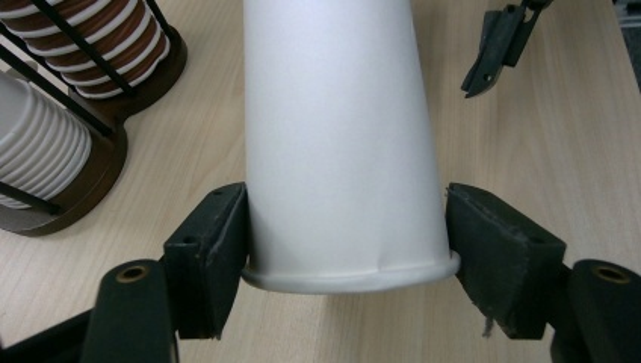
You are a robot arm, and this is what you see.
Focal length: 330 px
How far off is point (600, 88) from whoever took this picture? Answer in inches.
Point (600, 88) is at a depth of 7.5 in.

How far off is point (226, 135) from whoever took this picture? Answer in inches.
Point (226, 135) is at a depth of 9.2 in.

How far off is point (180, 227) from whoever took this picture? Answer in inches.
Point (180, 227) is at a depth of 2.8 in.

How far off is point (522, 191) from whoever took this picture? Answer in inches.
Point (522, 191) is at a depth of 6.8 in.

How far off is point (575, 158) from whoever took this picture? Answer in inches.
Point (575, 158) is at a depth of 6.9 in.

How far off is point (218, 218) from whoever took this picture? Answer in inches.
Point (218, 218) is at a depth of 2.9 in.

